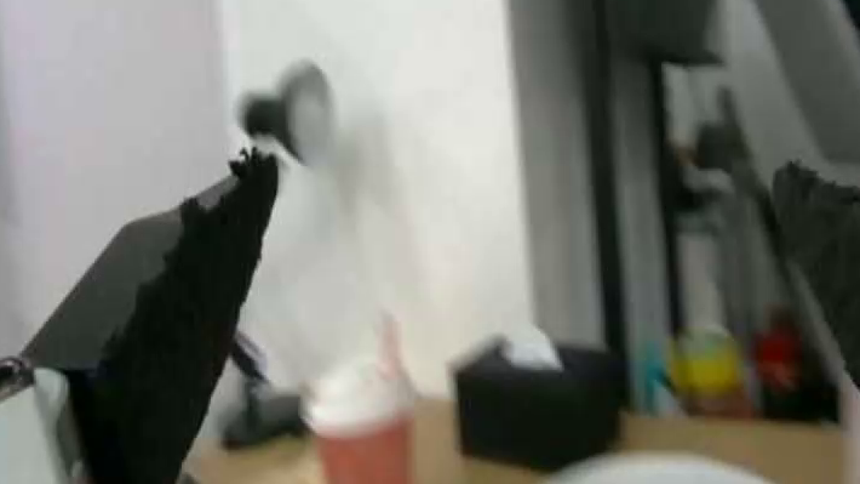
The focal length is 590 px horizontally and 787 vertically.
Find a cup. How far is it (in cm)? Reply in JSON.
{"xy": [357, 410], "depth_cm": 45.6}
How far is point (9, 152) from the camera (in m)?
1.06
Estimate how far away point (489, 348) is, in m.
0.88
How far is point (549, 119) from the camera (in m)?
1.04
